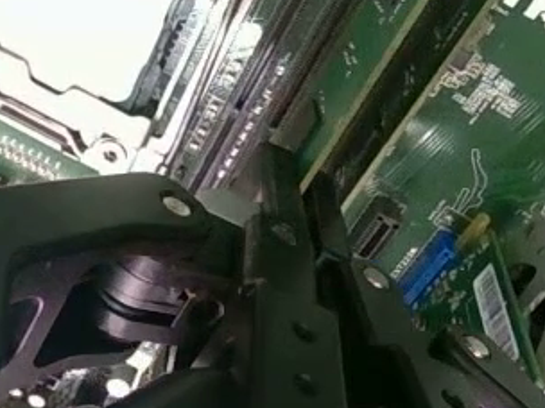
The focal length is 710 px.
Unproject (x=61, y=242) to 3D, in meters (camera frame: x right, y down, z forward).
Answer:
(-0.028, 0.005, 0.094)

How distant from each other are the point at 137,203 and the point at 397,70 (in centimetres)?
7.6

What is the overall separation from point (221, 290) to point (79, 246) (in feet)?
0.093

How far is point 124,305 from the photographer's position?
0.111m

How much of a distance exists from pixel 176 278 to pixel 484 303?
80 millimetres

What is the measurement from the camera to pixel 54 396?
241mm

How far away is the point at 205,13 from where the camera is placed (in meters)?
0.171

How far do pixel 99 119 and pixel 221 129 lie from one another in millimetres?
32

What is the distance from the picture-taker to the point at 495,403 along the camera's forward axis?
4.44 inches

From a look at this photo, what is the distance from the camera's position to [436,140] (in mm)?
185

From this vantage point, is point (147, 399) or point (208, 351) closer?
point (147, 399)

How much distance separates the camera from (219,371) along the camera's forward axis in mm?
90

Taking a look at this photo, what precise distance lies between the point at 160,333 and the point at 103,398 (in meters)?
0.143

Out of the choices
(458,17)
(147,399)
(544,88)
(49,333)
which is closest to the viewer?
(147,399)

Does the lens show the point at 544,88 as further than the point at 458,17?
Yes

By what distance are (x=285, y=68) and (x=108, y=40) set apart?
0.044 m

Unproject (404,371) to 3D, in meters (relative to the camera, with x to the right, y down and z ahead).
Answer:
(0.019, 0.024, 0.101)

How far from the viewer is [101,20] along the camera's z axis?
17.2 cm

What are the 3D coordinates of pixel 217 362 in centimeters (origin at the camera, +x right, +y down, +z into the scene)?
(-0.8, 2.2, 9.8)

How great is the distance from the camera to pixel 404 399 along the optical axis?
0.097 meters

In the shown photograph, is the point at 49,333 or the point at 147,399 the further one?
the point at 49,333

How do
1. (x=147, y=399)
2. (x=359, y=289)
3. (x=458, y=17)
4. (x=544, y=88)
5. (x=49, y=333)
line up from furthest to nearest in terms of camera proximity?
1. (x=544, y=88)
2. (x=458, y=17)
3. (x=359, y=289)
4. (x=49, y=333)
5. (x=147, y=399)

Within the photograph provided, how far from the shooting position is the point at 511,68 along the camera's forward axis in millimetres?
174
